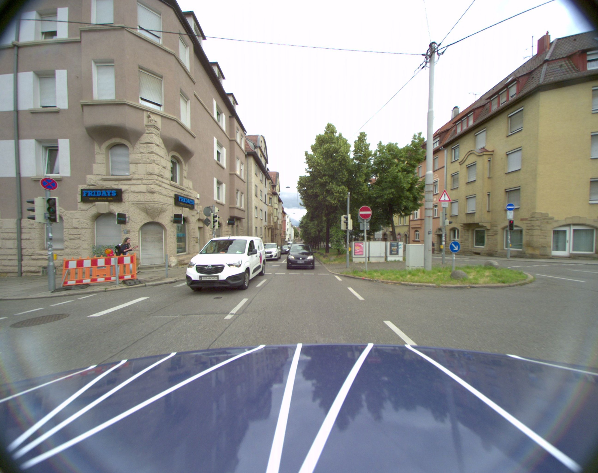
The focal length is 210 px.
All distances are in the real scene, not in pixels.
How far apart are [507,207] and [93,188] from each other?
26.9 m

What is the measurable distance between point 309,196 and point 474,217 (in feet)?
55.9

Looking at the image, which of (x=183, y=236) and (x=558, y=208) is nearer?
(x=183, y=236)

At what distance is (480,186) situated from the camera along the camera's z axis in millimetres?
20234

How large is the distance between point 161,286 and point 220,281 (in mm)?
3842

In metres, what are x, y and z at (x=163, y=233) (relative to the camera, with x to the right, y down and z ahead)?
(-7.12, -0.26, 10.93)

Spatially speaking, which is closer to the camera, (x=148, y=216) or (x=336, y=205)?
(x=148, y=216)

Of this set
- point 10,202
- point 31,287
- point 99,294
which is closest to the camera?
point 99,294

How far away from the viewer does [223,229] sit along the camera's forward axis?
61.6 ft

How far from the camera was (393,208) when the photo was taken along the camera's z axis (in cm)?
1764

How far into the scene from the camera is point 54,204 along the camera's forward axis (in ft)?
33.2

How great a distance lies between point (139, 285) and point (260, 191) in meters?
28.2

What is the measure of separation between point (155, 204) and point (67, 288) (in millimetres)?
4461

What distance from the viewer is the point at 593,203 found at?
15.1 meters

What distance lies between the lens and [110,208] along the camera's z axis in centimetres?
987

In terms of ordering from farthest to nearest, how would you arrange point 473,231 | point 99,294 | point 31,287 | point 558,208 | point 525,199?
point 473,231
point 525,199
point 558,208
point 31,287
point 99,294

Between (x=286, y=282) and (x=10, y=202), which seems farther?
(x=10, y=202)

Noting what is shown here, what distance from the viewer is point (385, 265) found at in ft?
48.0

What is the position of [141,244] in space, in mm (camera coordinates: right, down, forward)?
(-7794, 257, 10340)

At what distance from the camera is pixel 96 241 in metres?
10.3

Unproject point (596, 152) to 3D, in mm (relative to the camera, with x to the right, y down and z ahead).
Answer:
(21052, -6083, 14895)

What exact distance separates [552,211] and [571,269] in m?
7.92

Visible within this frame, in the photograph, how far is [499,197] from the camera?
19140 mm
